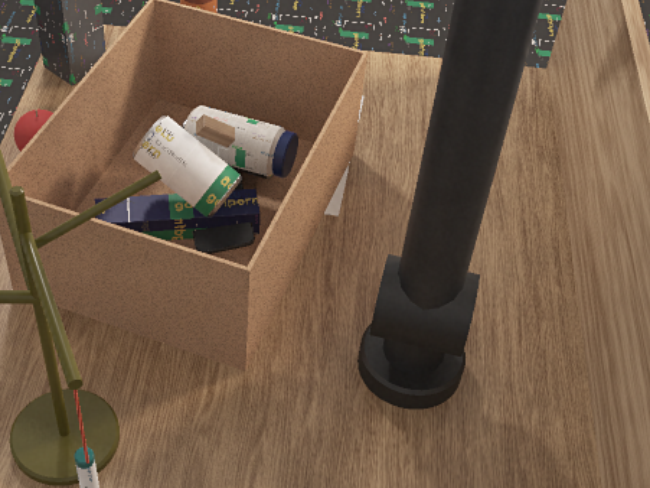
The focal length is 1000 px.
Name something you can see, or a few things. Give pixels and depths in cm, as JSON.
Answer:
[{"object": "box", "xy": [67, 3], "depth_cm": 134.4}, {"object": "can", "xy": [186, 166], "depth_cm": 116.7}, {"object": "marker", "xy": [88, 477], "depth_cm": 79.7}, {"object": "block", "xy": [215, 130], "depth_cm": 118.3}]

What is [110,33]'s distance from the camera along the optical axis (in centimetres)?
153.4

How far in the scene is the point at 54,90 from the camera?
143.0 cm

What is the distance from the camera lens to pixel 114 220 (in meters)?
1.205

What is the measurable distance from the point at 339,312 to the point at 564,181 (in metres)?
0.393

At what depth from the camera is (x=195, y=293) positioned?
3.447ft

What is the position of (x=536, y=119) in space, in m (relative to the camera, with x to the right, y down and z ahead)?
(0.306, -0.180, 1.469)

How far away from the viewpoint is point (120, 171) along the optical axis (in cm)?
132.0

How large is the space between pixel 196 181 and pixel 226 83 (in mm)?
246

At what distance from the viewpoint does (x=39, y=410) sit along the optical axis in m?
1.043

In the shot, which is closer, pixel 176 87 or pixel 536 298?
pixel 536 298

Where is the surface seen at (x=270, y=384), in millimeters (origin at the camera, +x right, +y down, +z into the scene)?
(-61, 157, 1110)

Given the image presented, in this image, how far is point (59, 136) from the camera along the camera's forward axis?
1158 mm

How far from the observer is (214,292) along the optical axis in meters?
1.038

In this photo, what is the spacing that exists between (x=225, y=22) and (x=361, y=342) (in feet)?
1.535

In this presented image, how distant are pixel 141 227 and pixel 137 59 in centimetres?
24.7

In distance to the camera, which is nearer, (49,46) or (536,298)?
(536,298)
